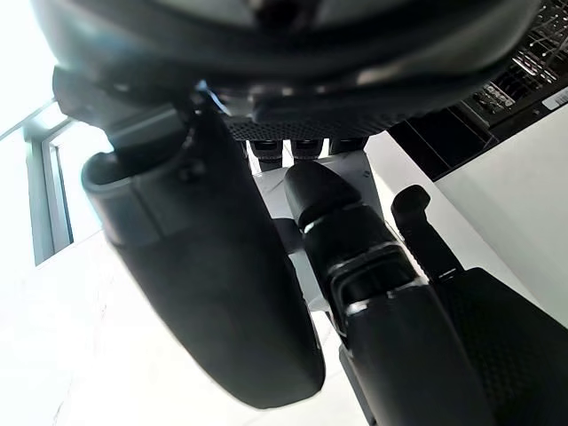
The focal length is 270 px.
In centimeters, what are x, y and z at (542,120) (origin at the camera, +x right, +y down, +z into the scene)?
(29.2, -11.3, 30.0)

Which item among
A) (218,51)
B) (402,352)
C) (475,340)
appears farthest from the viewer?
(475,340)

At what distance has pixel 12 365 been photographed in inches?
27.30

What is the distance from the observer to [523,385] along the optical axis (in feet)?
0.229

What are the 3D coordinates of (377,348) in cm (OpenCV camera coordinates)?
(2.1, 3.0, 6.2)

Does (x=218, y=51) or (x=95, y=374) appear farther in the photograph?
(x=95, y=374)

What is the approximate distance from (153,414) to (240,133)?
0.592 m

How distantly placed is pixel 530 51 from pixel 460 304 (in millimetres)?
427

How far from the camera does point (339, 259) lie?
0.070 m

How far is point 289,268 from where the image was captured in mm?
63

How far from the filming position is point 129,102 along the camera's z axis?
1.75 inches

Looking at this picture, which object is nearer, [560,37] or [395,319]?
[395,319]

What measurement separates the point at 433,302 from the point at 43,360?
0.929 meters

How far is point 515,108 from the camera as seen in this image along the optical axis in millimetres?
314

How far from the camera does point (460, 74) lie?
48mm

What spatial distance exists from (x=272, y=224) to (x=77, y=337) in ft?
2.662

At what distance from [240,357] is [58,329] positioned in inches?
34.67

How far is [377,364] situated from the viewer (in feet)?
0.206

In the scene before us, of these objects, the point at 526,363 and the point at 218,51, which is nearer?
the point at 218,51

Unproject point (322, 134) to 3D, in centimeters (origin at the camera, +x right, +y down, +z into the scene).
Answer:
(0.9, -2.3, 7.2)

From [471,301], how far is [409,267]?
2.20 inches

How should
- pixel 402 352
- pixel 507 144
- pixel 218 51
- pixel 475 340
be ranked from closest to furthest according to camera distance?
pixel 218 51
pixel 402 352
pixel 475 340
pixel 507 144

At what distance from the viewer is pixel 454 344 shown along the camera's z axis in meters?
0.061
